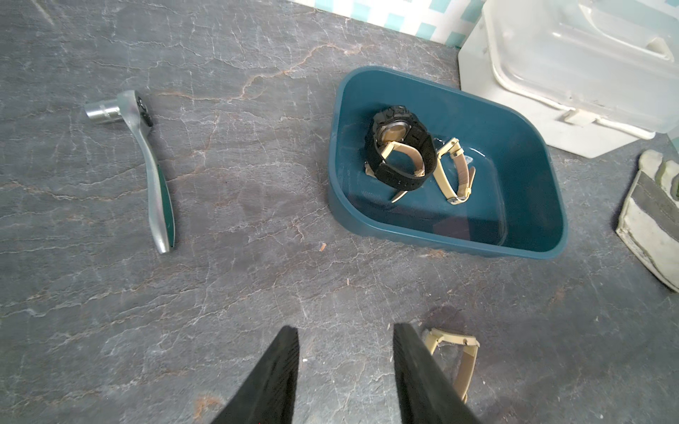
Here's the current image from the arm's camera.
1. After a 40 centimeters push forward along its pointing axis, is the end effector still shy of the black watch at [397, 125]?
No.
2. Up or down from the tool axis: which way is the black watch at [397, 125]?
You'd move up.
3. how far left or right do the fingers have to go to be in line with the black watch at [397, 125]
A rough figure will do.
Just about 6 centimeters to the right.
